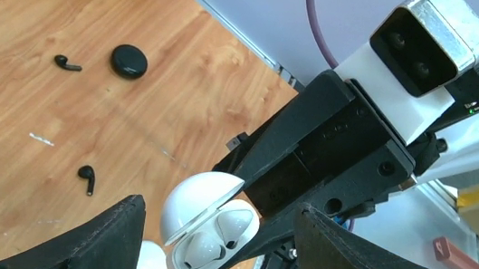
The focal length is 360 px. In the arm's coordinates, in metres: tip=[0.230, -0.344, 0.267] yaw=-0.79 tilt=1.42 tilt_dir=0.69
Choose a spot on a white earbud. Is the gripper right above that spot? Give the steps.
White earbud: pixel (205, 248)
Where the gripper would land: (215, 204)
Gap right in the picture ≈ 0.001 m
Gap up in the picture ≈ -0.016 m
Picture right, in the arm's axes = (cos(yaw), sin(yaw)) = (cos(-0.79), sin(-0.79)) = (0.704, -0.710)
Picture up, in the arm's axes = (-sin(yaw), cos(yaw)) = (0.710, 0.704)
Move = gap right · picture right + gap up · picture up = 0.001 · (0.704, -0.710) + (-0.016) · (0.710, 0.704) = (-0.011, -0.012) m
Goal = tip + move = (0.230, -0.344) + (-0.011, -0.012) = (0.219, -0.356) m
Length of the move = √((-0.011)² + (-0.012)²) = 0.016 m
Lined up (within 0.02 m)? 0.016 < 0.02, so yes
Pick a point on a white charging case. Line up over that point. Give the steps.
White charging case: pixel (195, 206)
Where the gripper would land: (215, 204)
Gap right in the picture ≈ -0.009 m
Gap up in the picture ≈ -0.002 m
Picture right, in the arm's axes = (cos(yaw), sin(yaw)) = (cos(-0.79), sin(-0.79)) = (0.704, -0.710)
Picture up, in the arm's axes = (-sin(yaw), cos(yaw)) = (0.710, 0.704)
Move = gap right · picture right + gap up · picture up = -0.009 · (0.704, -0.710) + (-0.002) · (0.710, 0.704) = (-0.008, 0.005) m
Goal = tip + move = (0.230, -0.344) + (-0.008, 0.005) = (0.222, -0.339) m
Length of the move = √((-0.008)² + 0.005²) = 0.009 m
Lined up already (within 0.02 m)? 0.009 < 0.02, so yes
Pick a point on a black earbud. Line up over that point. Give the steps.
Black earbud: pixel (86, 171)
Where the gripper would land: (215, 204)
Gap right in the picture ≈ -0.025 m
Gap up in the picture ≈ 0.119 m
Picture right, in the arm's axes = (cos(yaw), sin(yaw)) = (cos(-0.79), sin(-0.79)) = (0.704, -0.710)
Picture up, in the arm's axes = (-sin(yaw), cos(yaw)) = (0.710, 0.704)
Move = gap right · picture right + gap up · picture up = -0.025 · (0.704, -0.710) + 0.119 · (0.710, 0.704) = (0.067, 0.102) m
Goal = tip + move = (0.230, -0.344) + (0.067, 0.102) = (0.297, -0.242) m
Length of the move = √(0.067² + 0.102²) = 0.122 m
Lined up already (within 0.02 m)? 0.122 ≥ 0.02, so no
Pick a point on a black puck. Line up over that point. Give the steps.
Black puck: pixel (128, 60)
Where the gripper would land: (215, 204)
Gap right in the picture ≈ -0.009 m
Gap up in the picture ≈ 0.281 m
Picture right, in the arm's axes = (cos(yaw), sin(yaw)) = (cos(-0.79), sin(-0.79)) = (0.704, -0.710)
Picture up, in the arm's axes = (-sin(yaw), cos(yaw)) = (0.710, 0.704)
Move = gap right · picture right + gap up · picture up = -0.009 · (0.704, -0.710) + 0.281 · (0.710, 0.704) = (0.193, 0.204) m
Goal = tip + move = (0.230, -0.344) + (0.193, 0.204) = (0.423, -0.140) m
Length of the move = √(0.193² + 0.204²) = 0.281 m
Lined up already (within 0.02 m)? 0.281 ≥ 0.02, so no
